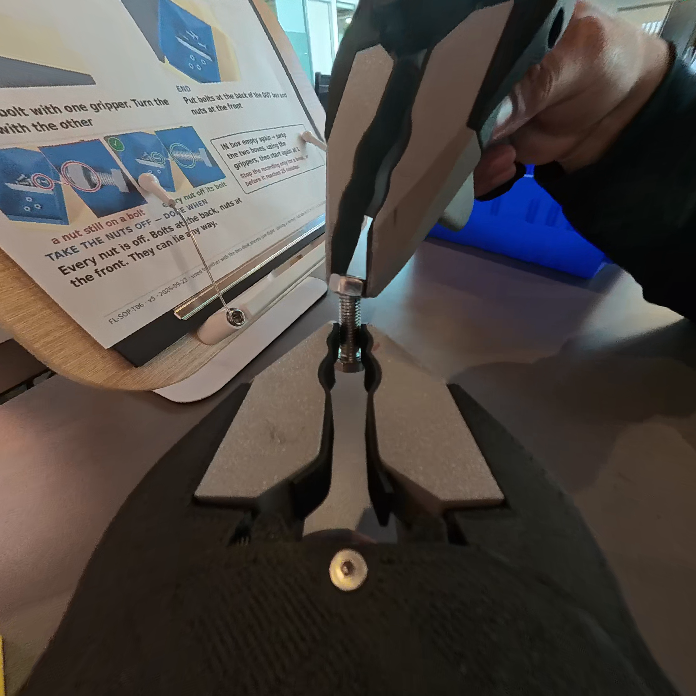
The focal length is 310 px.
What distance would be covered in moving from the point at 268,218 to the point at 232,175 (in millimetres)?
36

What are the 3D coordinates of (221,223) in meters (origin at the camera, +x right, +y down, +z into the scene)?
(-0.087, -0.085, 0.215)

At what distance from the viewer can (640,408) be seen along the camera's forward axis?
228 mm

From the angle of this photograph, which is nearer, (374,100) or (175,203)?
(374,100)

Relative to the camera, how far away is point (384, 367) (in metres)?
0.102

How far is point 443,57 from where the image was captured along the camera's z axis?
0.366 feet

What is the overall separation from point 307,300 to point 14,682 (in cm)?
32.7

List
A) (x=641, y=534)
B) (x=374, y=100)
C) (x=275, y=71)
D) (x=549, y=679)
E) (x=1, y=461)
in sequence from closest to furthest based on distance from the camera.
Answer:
(x=549, y=679) → (x=374, y=100) → (x=641, y=534) → (x=1, y=461) → (x=275, y=71)

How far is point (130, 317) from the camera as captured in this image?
0.535ft

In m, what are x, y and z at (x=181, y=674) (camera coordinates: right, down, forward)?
(-0.021, 0.042, 0.039)

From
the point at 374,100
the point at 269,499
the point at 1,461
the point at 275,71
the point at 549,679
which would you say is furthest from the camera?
the point at 275,71

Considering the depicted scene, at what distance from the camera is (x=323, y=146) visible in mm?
303

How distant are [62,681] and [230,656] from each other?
0.024 metres

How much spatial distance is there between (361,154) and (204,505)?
0.137 meters

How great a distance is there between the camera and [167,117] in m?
0.201

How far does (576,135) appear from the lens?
174 mm

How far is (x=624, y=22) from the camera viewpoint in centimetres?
14.1

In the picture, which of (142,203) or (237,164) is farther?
(237,164)

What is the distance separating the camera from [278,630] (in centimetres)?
4.3

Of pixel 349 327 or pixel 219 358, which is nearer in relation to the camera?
pixel 349 327

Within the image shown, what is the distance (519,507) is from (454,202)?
122 mm

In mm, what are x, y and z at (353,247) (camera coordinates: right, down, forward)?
(2, -45, 140)

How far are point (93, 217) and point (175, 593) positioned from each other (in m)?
0.186
